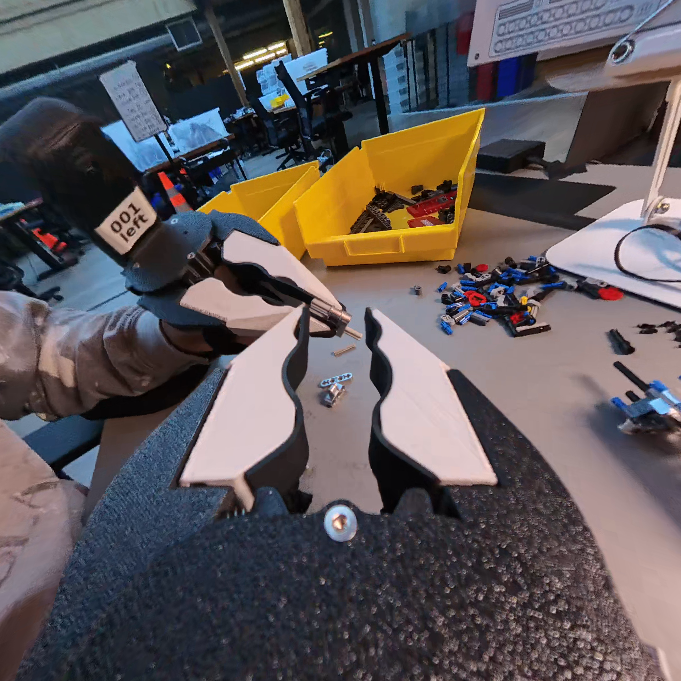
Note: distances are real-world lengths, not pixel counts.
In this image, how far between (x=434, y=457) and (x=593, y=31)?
30.8cm

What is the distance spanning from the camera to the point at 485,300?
289 mm

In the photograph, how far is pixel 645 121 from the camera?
70.67 inches

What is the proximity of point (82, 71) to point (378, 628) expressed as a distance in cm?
761.3

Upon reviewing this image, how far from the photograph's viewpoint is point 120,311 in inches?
12.30

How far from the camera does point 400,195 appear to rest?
563 millimetres

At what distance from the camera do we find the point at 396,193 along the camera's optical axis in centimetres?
57.6

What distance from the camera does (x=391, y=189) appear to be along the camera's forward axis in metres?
0.58

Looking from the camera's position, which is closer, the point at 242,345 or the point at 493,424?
the point at 493,424

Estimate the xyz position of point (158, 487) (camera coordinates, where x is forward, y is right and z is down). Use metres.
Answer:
(0.061, -0.039, 0.031)

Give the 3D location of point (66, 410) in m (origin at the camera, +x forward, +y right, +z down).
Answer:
(0.315, -0.302, 0.077)

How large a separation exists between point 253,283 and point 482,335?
206 mm

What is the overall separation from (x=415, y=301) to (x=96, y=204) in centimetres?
28.1

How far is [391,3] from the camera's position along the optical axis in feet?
13.79

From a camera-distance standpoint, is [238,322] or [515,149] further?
[515,149]

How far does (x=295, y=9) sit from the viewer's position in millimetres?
3957

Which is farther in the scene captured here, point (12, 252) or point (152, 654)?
point (12, 252)

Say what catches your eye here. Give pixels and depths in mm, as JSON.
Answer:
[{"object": "worktop", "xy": [552, 405], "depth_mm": 201}, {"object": "small grey connector", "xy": [332, 395], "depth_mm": 255}, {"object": "short pin", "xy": [344, 350], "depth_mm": 300}]
